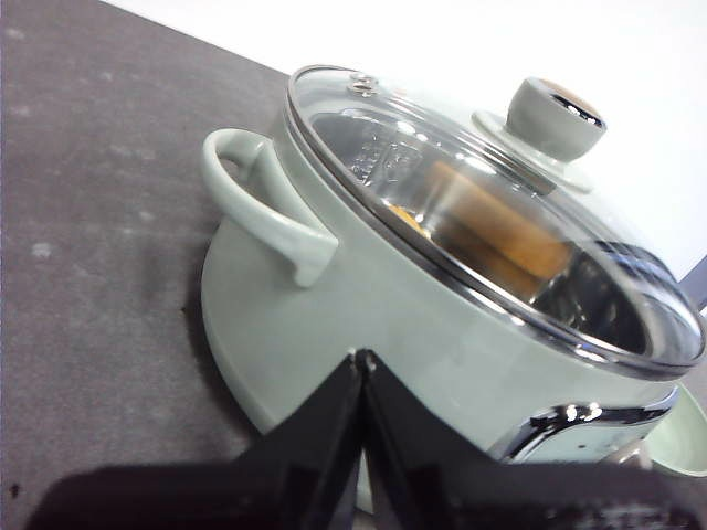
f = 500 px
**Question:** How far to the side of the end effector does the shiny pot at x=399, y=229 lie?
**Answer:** Just about 1.3 cm right.

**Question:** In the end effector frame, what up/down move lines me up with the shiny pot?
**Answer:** Nudge it 2.3 cm up.

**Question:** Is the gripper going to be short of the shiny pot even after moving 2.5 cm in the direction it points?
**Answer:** Yes.

